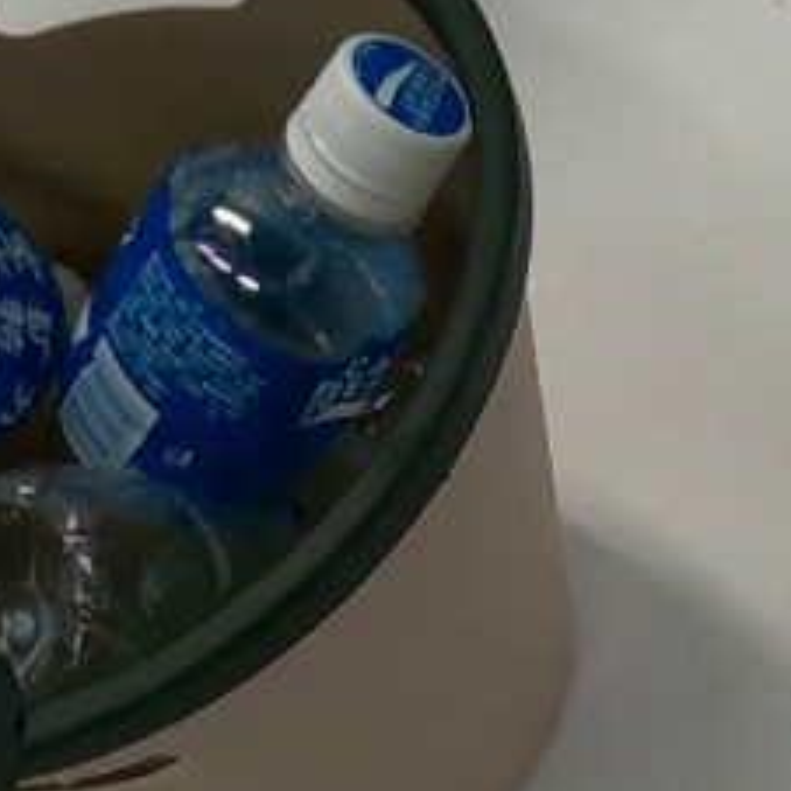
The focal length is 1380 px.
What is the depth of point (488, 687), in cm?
33.9
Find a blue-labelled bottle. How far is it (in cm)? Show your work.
Position in the image: (253, 313)
Edge pixels: (150, 204), (406, 332)
Size in the image = √((406 − 150)² + (332 − 204)²) = 286 px
Real size ≈ 5.8 cm
Depth = focal length × real size ÷ size in the image = 1380 × 5.8 ÷ 286 = 28.0 cm
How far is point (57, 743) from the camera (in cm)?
20.7
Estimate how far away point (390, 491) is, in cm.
20.7
